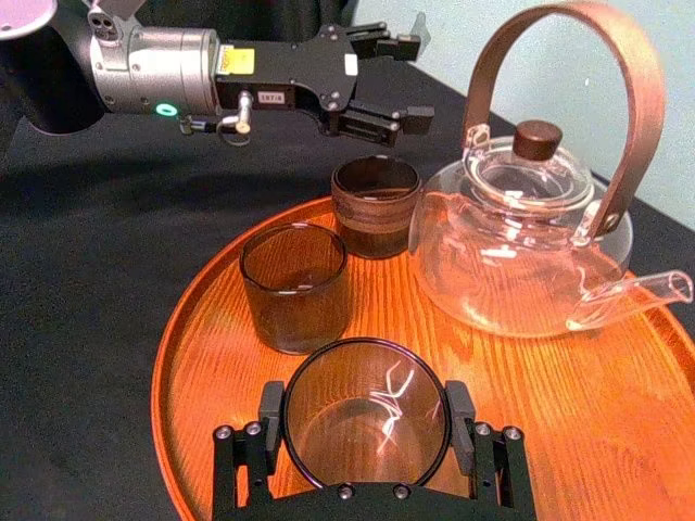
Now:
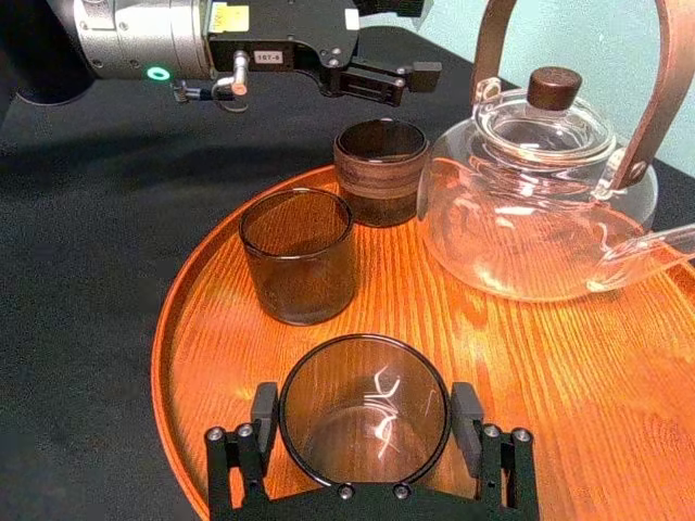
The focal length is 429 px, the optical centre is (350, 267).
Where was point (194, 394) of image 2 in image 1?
[191, 420]
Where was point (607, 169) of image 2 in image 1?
[584, 219]
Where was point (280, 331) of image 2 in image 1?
[275, 360]
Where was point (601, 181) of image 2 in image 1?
[579, 229]
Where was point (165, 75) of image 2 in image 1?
[173, 111]
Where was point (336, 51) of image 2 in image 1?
[335, 95]
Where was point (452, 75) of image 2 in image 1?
[444, 109]
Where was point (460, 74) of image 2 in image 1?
[453, 107]
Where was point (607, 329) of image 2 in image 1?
[585, 366]
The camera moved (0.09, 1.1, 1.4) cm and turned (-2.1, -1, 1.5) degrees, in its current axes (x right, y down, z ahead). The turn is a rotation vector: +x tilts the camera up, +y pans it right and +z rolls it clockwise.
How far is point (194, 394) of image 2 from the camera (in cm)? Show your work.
In image 1: (191, 420)
Lens distortion: small
Corrected for the turn = (191, 420) rotated by (2.1, 1, -1.5) degrees = (205, 406)
Shift in y = 406 - 394 = 12 px
Pixels from centre = 406 - 267 = 139 px
Depth = (focal length * move down - pixels from centre * move ahead) / shift = (429 * 1.1 - 139 * 1.4) / 12 = (471.9 - 194.6) / 12 = 277.3 / 12 = 23.1 cm
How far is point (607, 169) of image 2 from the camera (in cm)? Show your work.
In image 1: (584, 219)
Lens distortion: small
Corrected for the turn = (584, 219) rotated by (2.1, 1, -1.5) degrees = (593, 196)
Shift in y = 196 - 169 = 27 px
Pixels from centre = 196 - 267 = -71 px
Depth = (focal length * move down - pixels from centre * move ahead) / shift = (429 * 1.1 - (-71) * 1.4) / 27 = (471.9 - (-99.4)) / 27 = 571.3 / 27 = 21.2 cm
